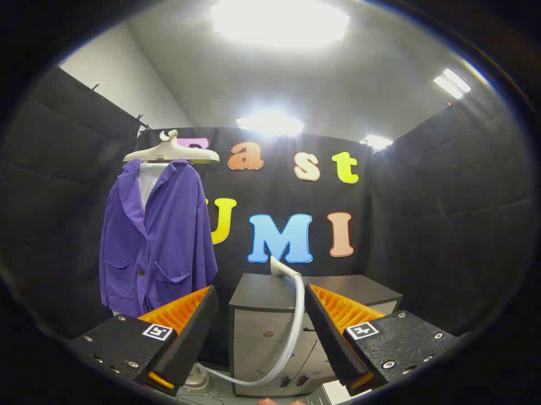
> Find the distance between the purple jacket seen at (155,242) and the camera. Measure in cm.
It's roughly 40 cm from the lens.
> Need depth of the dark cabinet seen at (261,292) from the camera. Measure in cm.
Approximately 50 cm.
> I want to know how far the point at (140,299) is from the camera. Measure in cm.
The depth is 33 cm.
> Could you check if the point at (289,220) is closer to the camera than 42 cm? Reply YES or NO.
NO
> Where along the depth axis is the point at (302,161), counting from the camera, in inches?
Approximately 46 in.
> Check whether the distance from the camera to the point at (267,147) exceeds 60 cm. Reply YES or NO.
YES
